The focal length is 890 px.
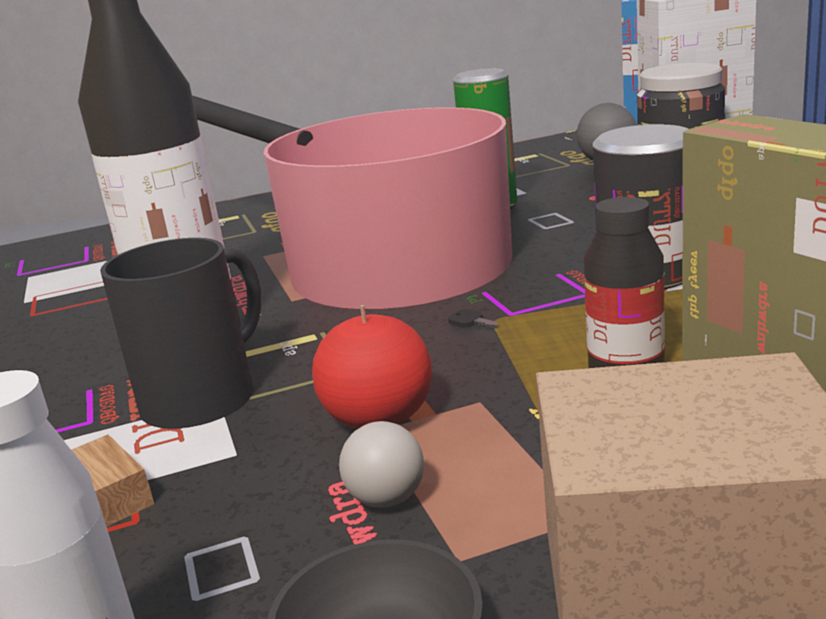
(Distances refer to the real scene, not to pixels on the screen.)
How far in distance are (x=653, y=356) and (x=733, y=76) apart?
503 mm

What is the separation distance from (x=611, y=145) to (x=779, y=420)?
343 millimetres

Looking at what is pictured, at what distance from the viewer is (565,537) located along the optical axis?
1.017 ft

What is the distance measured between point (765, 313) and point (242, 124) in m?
0.558

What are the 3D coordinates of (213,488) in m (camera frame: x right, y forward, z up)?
(-0.109, 0.487, -0.098)

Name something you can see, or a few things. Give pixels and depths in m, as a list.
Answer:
- key (470,319): 0.642 m
- mug (183,329): 0.529 m

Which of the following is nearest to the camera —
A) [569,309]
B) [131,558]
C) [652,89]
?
[131,558]

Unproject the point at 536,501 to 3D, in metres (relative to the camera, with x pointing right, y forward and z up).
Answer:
(0.061, 0.441, -0.095)

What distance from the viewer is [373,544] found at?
38.7 cm

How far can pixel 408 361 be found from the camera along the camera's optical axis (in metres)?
0.495

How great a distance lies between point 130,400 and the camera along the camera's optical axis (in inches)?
23.51

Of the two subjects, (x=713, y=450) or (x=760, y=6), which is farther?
(x=760, y=6)

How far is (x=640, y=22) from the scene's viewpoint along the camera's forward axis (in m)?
0.926

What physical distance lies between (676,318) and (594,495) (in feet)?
1.104

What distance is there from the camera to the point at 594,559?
31.3cm

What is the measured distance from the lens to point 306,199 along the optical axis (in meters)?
0.675

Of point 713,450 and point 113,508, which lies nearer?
point 713,450

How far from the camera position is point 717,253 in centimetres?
41.7
